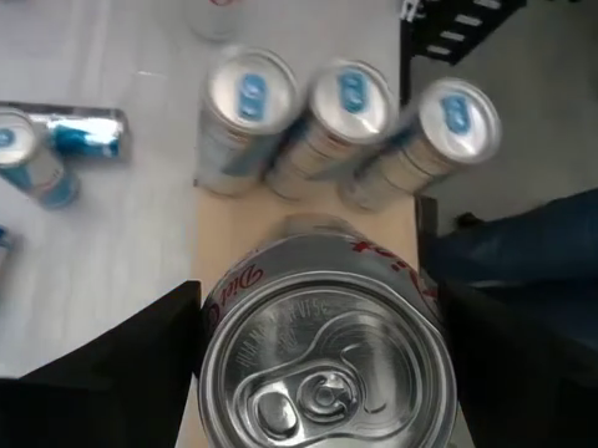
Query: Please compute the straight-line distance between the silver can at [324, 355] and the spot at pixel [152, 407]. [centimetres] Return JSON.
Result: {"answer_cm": 3.4}
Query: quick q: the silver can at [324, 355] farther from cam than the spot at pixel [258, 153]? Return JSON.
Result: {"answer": false}
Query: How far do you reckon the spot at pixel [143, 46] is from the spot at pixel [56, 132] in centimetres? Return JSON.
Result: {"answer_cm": 16.8}
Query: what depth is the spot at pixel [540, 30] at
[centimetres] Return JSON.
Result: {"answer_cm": 191.1}
